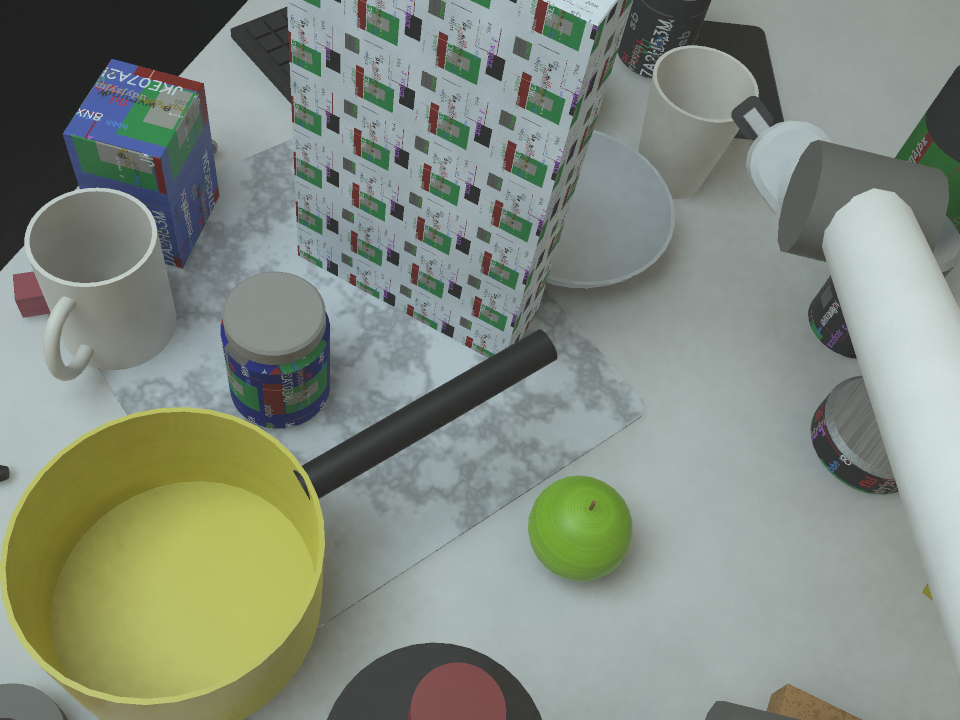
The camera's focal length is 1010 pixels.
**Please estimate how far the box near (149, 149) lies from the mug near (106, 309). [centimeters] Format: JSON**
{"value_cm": 10.9}

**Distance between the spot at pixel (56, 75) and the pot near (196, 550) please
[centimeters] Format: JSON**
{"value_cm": 167.0}

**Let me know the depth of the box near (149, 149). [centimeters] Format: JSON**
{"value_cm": 65.9}

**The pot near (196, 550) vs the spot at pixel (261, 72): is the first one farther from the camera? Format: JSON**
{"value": false}

